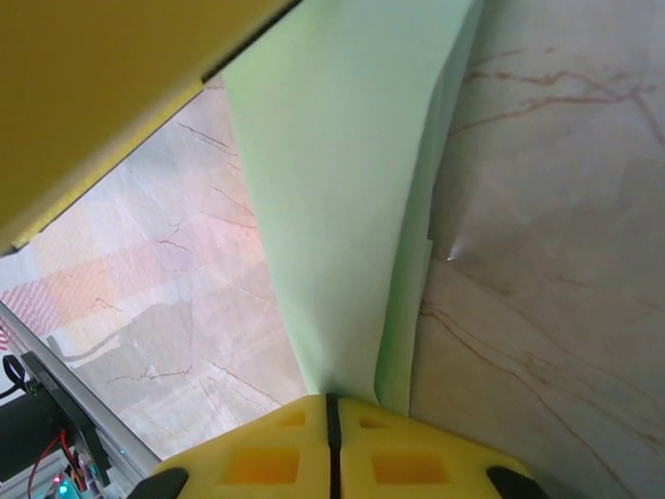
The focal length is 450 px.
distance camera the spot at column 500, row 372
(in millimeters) 62 mm.
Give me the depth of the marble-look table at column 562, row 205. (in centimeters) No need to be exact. 5 cm.
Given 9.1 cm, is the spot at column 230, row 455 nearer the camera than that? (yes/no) Yes.
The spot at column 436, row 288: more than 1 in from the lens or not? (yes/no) Yes.
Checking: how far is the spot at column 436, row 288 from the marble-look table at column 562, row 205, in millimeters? 22 mm.
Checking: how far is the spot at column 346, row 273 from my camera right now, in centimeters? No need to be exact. 8 cm.
